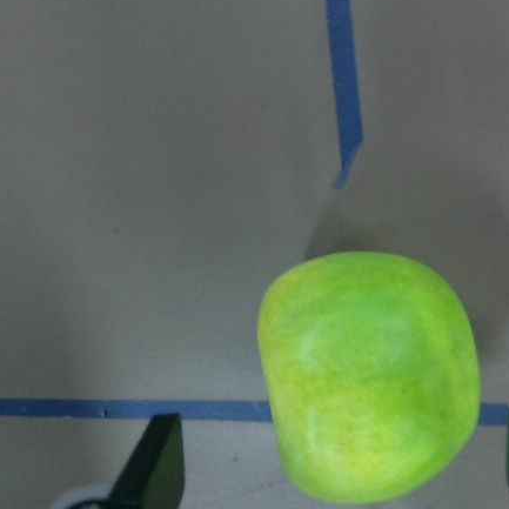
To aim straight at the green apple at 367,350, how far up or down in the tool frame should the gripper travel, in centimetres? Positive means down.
-1.0
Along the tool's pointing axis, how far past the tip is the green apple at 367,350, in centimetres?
3.4
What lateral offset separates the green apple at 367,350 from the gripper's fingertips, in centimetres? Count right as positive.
1.1
